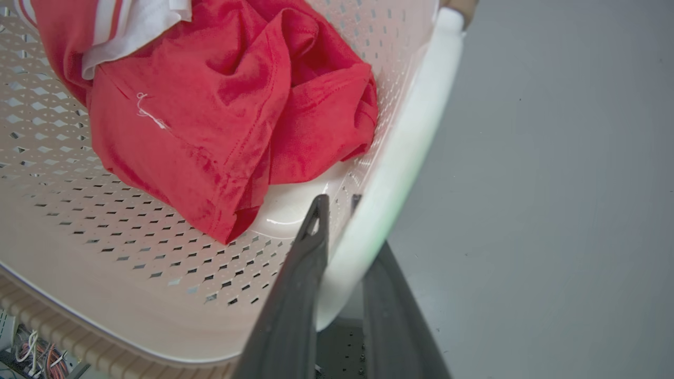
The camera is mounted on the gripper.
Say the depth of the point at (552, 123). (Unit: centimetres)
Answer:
Around 39.6 centimetres.
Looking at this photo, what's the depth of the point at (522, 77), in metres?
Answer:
The depth is 0.396 metres.
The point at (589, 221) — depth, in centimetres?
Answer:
Estimated at 40.0 centimetres.
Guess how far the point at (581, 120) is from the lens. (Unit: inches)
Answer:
Somewhere near 15.4 inches.
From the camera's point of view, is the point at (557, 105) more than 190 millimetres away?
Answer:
yep
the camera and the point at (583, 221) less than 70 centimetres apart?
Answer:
yep
